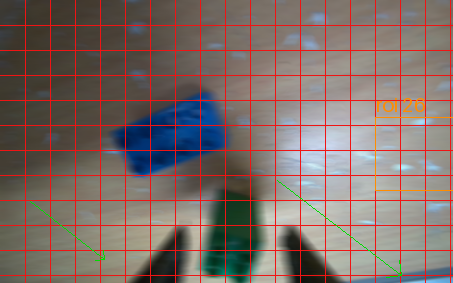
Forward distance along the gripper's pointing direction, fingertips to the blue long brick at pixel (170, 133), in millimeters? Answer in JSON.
{"value_mm": 23}
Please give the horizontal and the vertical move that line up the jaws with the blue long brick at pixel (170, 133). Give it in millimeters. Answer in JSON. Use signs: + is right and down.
{"right_mm": -35, "down_mm": -51}
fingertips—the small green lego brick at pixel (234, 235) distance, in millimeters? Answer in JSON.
{"value_mm": 7}
